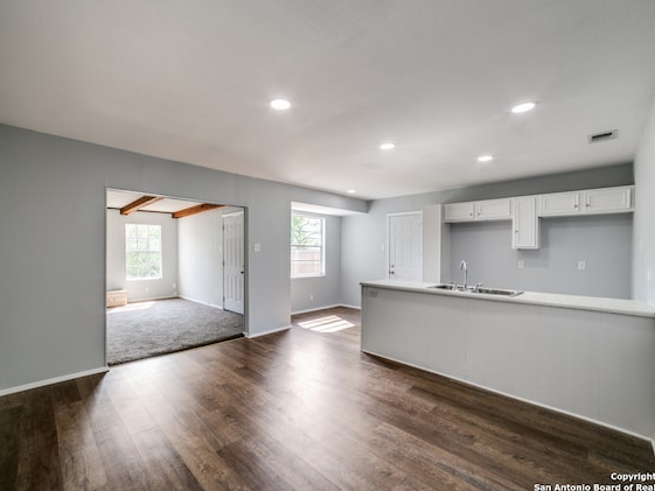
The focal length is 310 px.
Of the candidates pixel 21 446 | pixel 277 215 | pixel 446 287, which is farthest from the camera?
pixel 277 215

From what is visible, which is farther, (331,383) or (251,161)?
(251,161)

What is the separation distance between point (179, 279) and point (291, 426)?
7.33 metres

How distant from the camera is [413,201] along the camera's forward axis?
6.47m

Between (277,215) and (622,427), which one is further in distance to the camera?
(277,215)

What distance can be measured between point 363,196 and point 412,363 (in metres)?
3.93

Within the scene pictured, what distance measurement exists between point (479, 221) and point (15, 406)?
249 inches

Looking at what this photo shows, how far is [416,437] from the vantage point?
234 centimetres

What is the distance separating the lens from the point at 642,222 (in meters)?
3.28

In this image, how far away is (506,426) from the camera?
8.31 ft

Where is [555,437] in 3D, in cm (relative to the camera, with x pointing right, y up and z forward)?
(166, -141, 240)

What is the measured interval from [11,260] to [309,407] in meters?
3.15

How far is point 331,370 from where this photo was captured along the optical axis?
360cm

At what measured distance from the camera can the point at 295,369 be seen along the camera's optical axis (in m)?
3.61

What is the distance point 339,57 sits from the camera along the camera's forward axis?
1877mm

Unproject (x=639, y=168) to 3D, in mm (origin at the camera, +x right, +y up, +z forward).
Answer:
(3331, 827, 3557)

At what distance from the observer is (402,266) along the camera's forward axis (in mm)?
6709

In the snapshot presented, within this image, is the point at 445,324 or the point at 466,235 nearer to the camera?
the point at 445,324

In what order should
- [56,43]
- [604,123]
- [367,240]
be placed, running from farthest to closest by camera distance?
1. [367,240]
2. [604,123]
3. [56,43]

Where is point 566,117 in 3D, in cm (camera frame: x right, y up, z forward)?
(204, 110, 280)

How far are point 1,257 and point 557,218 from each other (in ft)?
22.5

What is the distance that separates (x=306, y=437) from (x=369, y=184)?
420cm

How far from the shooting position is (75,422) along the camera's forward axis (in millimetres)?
2398
